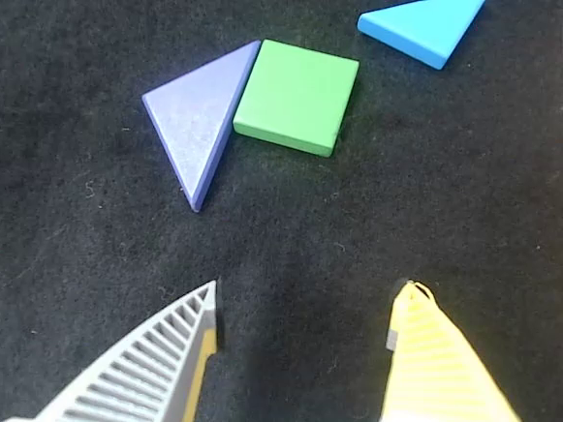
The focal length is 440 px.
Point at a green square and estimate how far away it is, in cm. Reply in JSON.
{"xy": [297, 95], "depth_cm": 15.8}
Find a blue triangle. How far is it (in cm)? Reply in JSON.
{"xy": [422, 23], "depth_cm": 16.1}
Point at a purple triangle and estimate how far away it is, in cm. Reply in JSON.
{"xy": [197, 120], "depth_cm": 16.1}
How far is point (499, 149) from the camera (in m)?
0.157
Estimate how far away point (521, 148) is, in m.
0.157
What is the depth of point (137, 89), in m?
0.171
